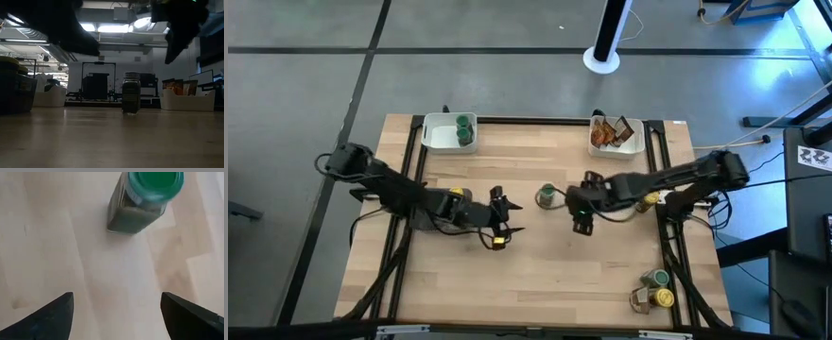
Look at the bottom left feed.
> Check the distance from my fingertips to the jar at (146, 199). I need it in meters.
0.081 meters
